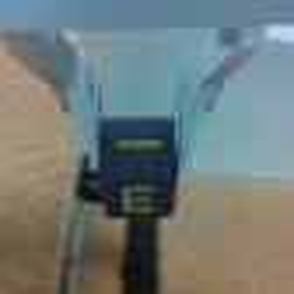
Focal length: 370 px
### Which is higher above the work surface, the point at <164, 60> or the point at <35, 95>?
the point at <35, 95>

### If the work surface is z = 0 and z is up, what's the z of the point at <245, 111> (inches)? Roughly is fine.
approx. 5 in

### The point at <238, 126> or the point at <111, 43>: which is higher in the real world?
the point at <111, 43>

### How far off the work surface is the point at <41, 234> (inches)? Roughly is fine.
approx. 9 in

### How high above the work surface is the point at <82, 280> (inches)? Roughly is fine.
approx. 0 in

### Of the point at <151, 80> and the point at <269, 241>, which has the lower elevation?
the point at <269, 241>

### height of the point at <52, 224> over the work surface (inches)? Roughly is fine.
approx. 9 in

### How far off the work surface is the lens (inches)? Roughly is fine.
approx. 17 in

